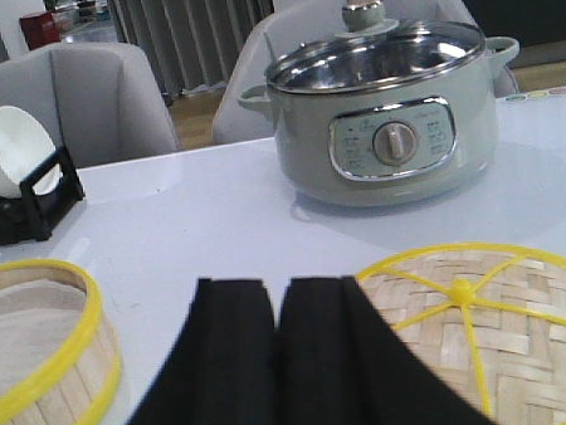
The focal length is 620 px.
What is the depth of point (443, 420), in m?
0.072
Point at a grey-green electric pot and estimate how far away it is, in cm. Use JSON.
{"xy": [381, 117], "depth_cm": 57.3}
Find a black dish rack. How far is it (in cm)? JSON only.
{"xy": [27, 218], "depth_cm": 77.0}
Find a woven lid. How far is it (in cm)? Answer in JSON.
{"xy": [527, 333], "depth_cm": 38.8}
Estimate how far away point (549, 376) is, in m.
0.363
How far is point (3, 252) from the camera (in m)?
0.746
